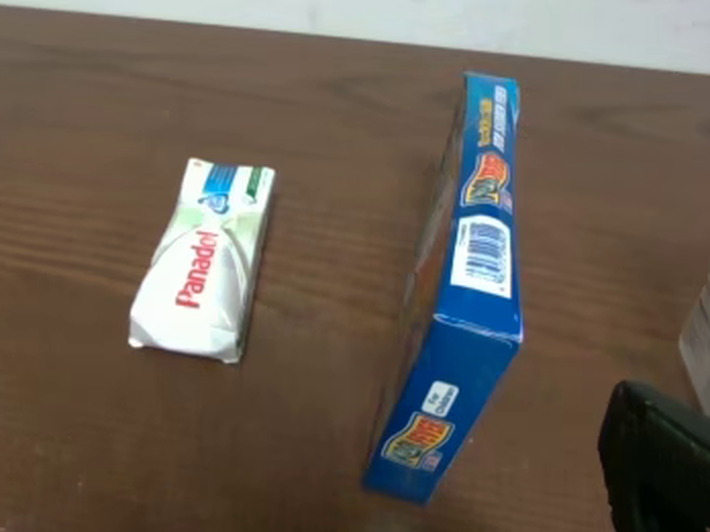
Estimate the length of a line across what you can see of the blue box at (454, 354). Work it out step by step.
Physical span ≈ 17.6 cm
Edges: (421, 500), (515, 88)
Span in pixels = √((515 − 421)² + (500 − 88)²) = 423 px
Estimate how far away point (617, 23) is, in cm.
55.6
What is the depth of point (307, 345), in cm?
31.3
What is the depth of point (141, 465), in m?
0.260
